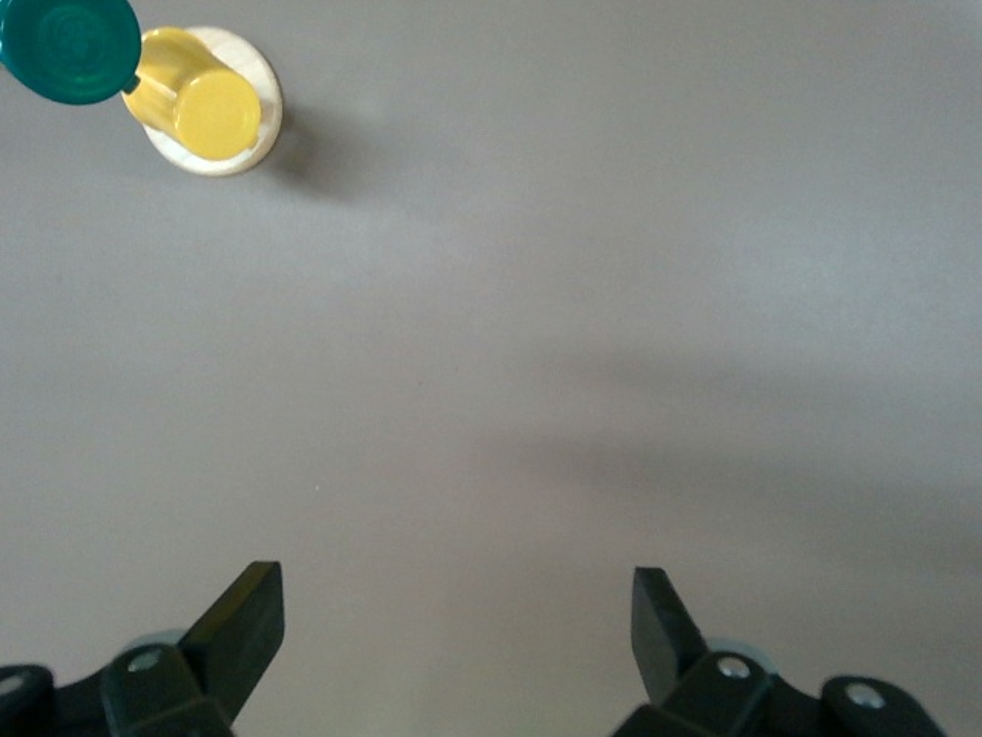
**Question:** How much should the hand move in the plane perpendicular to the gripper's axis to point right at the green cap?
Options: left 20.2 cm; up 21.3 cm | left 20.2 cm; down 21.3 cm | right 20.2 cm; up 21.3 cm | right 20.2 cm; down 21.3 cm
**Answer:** left 20.2 cm; up 21.3 cm

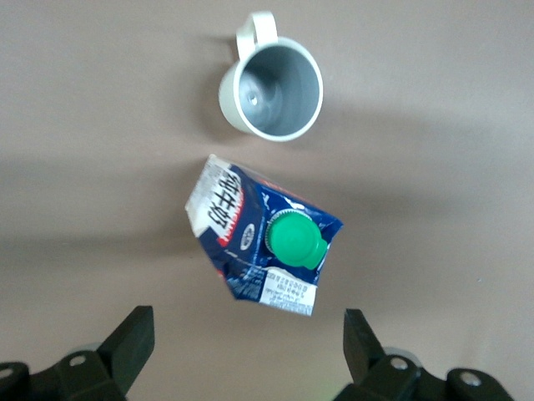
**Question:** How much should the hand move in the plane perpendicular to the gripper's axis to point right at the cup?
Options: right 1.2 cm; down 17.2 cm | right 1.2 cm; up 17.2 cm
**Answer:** right 1.2 cm; up 17.2 cm

